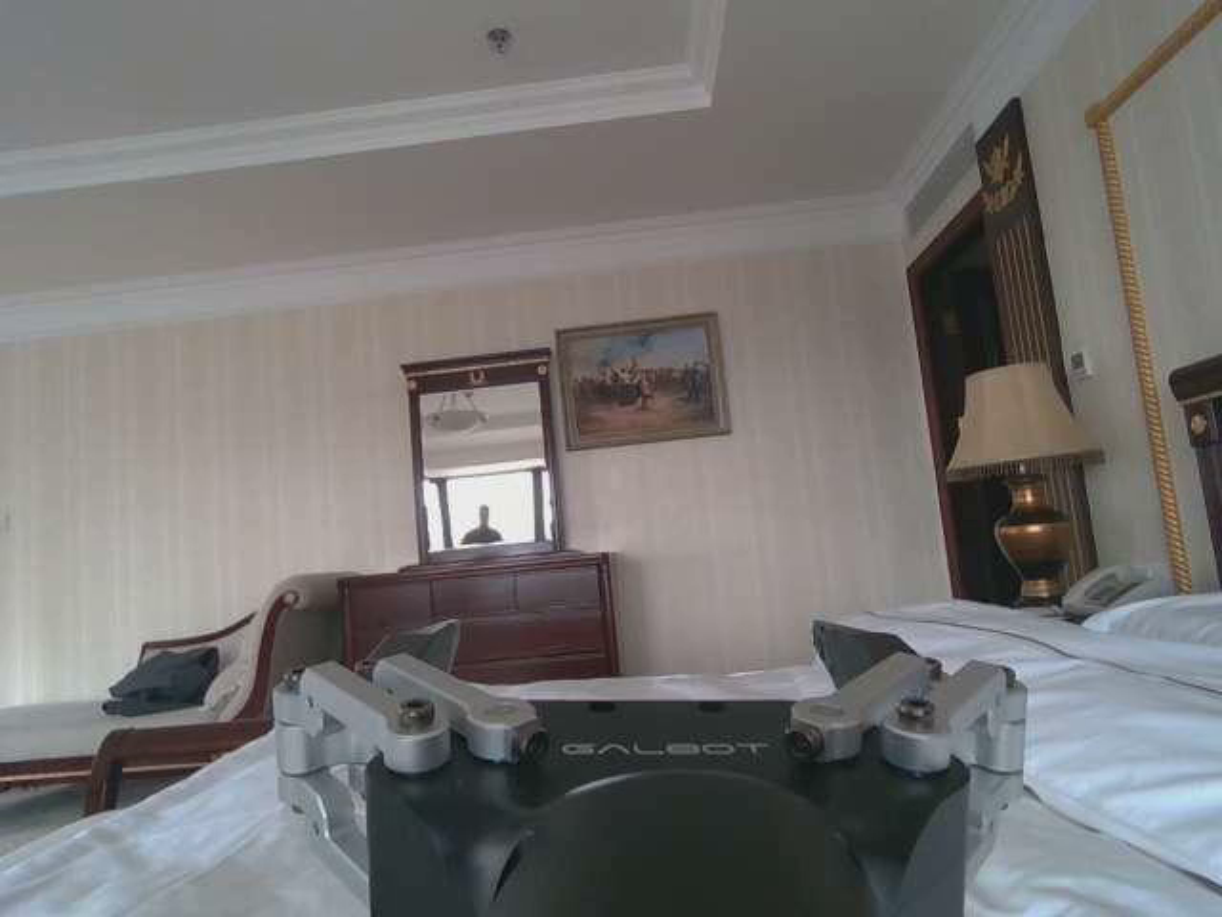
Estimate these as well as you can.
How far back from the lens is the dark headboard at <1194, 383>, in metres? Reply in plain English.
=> From the lens, the dark headboard at <1194, 383> is about 1.746 metres away.
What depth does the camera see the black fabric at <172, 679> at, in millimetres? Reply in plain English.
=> The black fabric at <172, 679> is at a depth of 3099 millimetres.
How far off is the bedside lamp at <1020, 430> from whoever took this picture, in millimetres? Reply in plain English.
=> In camera coordinates, the bedside lamp at <1020, 430> has a depth of 2173 millimetres.
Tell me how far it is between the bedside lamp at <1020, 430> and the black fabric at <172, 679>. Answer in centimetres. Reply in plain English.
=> The vector from the bedside lamp at <1020, 430> to the black fabric at <172, 679> has a length of 330.6 centimetres.
